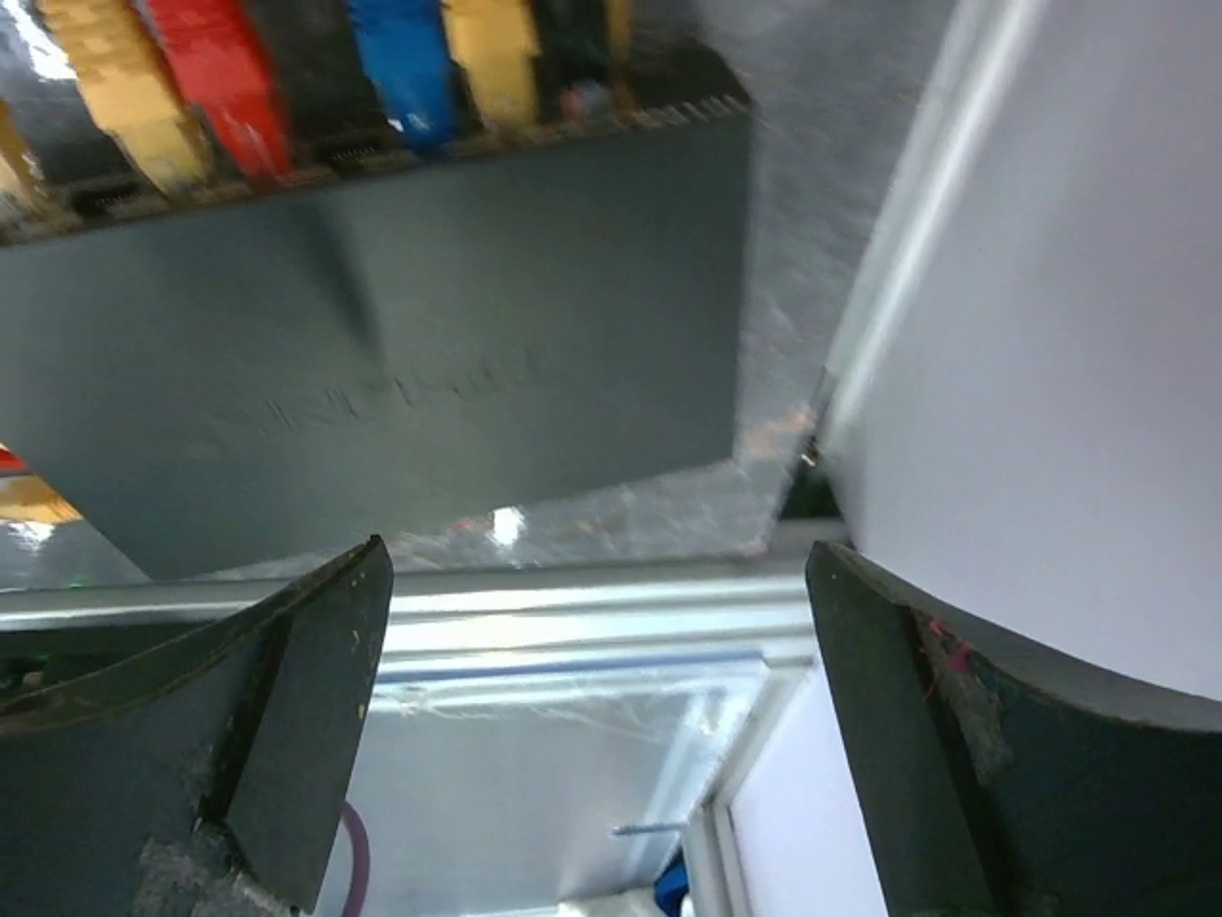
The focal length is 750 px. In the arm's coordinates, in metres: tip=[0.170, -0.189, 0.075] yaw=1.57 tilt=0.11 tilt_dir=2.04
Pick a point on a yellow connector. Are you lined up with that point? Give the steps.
Yellow connector: pixel (134, 100)
Going straight down, the gripper lands at: (578, 409)
Offset right in the picture ~ -0.069 m
Offset up in the picture ~ 0.077 m
Picture right, in the arm's axes = (cos(yaw), sin(yaw)) = (cos(1.57), sin(1.57)) = (0.001, 1.000)
Picture up, in the arm's axes = (-sin(yaw), cos(yaw)) = (-1.000, 0.001)
Move = offset right * picture right + offset up * picture up = -0.069 * (0.001, 1.000) + 0.077 * (-1.000, 0.001) = (-0.077, -0.069) m
Goal = tip + move = (0.170, -0.189) + (-0.077, -0.069) = (0.093, -0.258) m
Distance to move = sqrt((-0.077)**2 + (-0.069)**2) = 0.103 m
Lined up (within 0.02 m)? 0.103 >= 0.02, so no
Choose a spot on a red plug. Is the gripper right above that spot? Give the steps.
Red plug: pixel (210, 39)
Going straight down, the gripper lands at: (578, 409)
Offset right in the picture ~ -0.054 m
Offset up in the picture ~ 0.085 m
Picture right, in the arm's axes = (cos(yaw), sin(yaw)) = (cos(1.57), sin(1.57)) = (0.001, 1.000)
Picture up, in the arm's axes = (-sin(yaw), cos(yaw)) = (-1.000, 0.001)
Move = offset right * picture right + offset up * picture up = -0.054 * (0.001, 1.000) + 0.085 * (-1.000, 0.001) = (-0.085, -0.054) m
Goal = tip + move = (0.170, -0.189) + (-0.085, -0.054) = (0.085, -0.243) m
Distance to move = sqrt((-0.085)**2 + (-0.054)**2) = 0.101 m
Lined up (within 0.02 m)? 0.101 >= 0.02, so no
